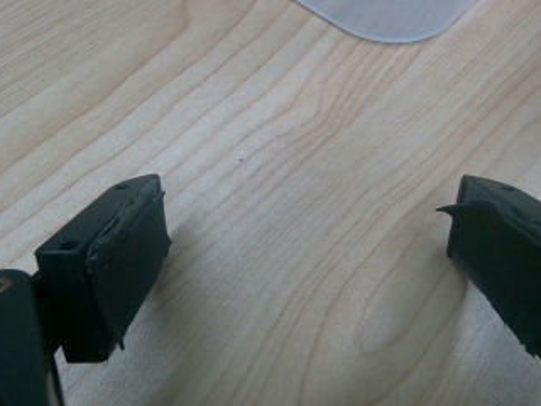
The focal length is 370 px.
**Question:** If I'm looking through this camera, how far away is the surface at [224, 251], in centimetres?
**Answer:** 10.2 centimetres.

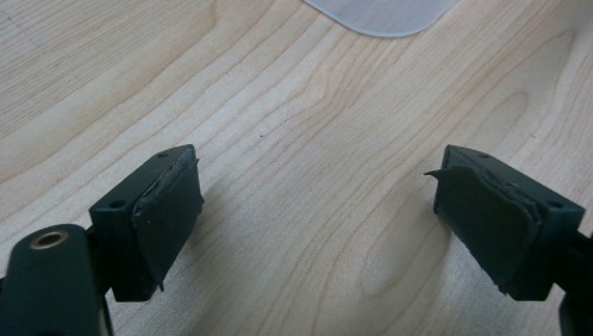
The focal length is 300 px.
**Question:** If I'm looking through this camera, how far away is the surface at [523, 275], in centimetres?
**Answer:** 6.2 centimetres.

